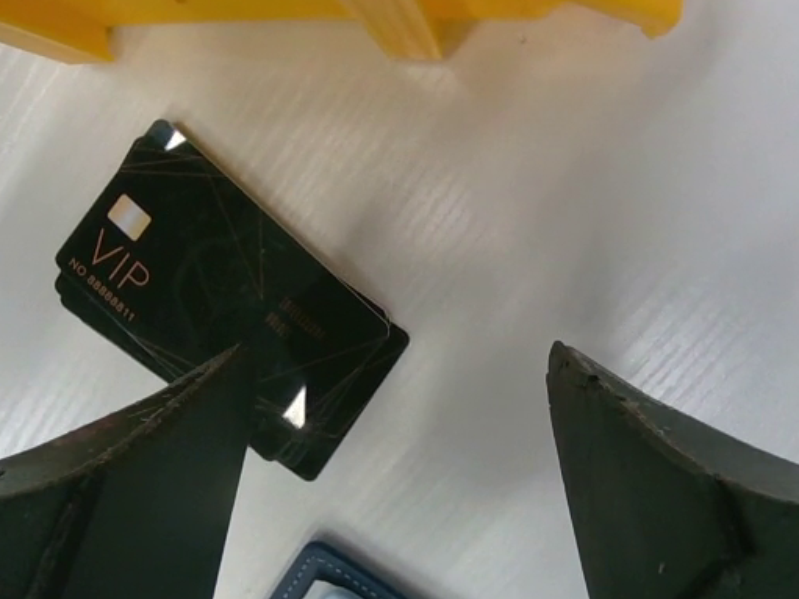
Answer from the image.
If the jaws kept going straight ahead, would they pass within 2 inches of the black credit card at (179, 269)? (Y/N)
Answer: N
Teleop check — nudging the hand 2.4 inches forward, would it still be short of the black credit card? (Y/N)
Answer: N
